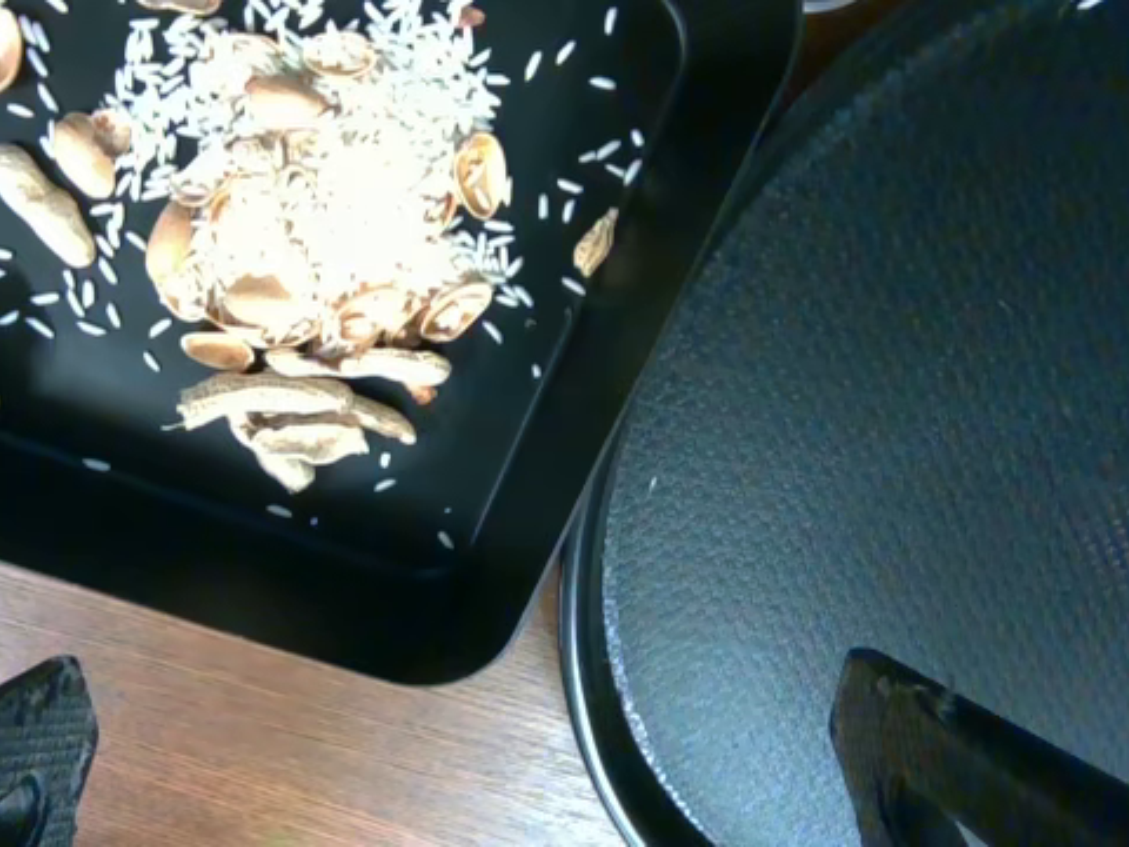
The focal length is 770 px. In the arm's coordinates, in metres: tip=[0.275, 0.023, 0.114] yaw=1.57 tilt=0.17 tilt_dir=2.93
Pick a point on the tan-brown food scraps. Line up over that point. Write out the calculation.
Tan-brown food scraps: at (304, 236)
Going straight down, the gripper lands at: (451, 420)
Offset right in the picture: about -0.036 m
Offset up in the picture: about 0.050 m
Picture right, in the arm's axes = (cos(yaw), sin(yaw)) = (cos(1.57), sin(1.57)) = (0.001, 1.000)
Picture up, in the arm's axes = (-sin(yaw), cos(yaw)) = (-1.000, 0.001)
Move = offset right * picture right + offset up * picture up = -0.036 * (0.001, 1.000) + 0.050 * (-1.000, 0.001) = (-0.050, -0.036) m
Goal = tip + move = (0.275, 0.023) + (-0.050, -0.036) = (0.225, -0.013) m
Distance to move = sqrt((-0.050)^2 + (-0.036)^2) = 0.062 m
Lined up before moving (within 0.02 m)? 0.062 >= 0.02, so no
